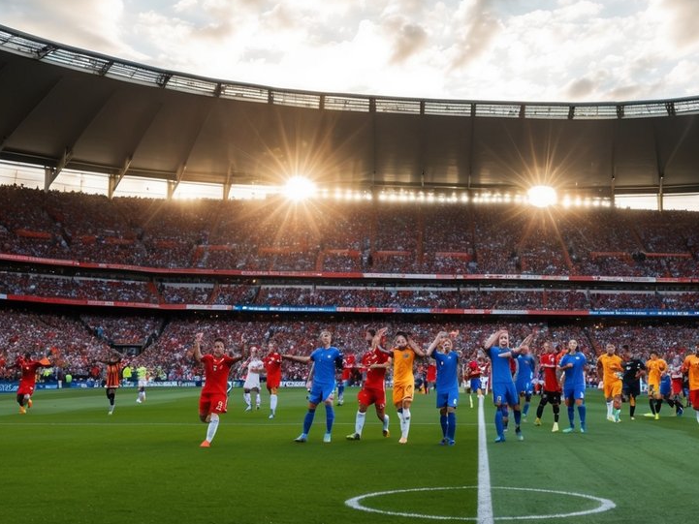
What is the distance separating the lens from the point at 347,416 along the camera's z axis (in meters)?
23.3

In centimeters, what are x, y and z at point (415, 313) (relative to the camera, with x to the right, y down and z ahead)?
(554, 423, 6153)

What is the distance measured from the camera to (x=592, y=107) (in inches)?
2069

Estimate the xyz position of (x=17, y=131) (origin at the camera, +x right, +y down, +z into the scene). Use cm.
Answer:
(-2396, -960, 5660)

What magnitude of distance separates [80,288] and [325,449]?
5090 centimetres

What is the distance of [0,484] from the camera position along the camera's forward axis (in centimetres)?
1001

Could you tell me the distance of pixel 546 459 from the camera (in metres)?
12.5

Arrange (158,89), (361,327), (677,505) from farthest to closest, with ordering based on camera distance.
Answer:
(361,327)
(158,89)
(677,505)

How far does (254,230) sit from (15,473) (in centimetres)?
5624

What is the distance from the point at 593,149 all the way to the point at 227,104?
95.8 feet

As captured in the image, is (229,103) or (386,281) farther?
(386,281)

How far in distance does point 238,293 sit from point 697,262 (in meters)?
39.0

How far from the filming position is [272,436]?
1706 centimetres

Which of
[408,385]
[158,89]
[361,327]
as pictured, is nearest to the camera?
[408,385]

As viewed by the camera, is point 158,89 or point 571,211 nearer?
point 158,89

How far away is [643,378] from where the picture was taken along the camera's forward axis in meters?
39.9

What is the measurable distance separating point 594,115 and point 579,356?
132ft

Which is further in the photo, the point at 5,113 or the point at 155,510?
the point at 5,113

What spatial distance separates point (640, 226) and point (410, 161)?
2204 cm

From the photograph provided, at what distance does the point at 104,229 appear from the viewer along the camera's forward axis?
210 ft

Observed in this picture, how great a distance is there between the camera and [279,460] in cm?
1239

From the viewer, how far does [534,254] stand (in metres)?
63.8

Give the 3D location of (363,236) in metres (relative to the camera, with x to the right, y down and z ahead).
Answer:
(1.31, -2.28, 66.48)
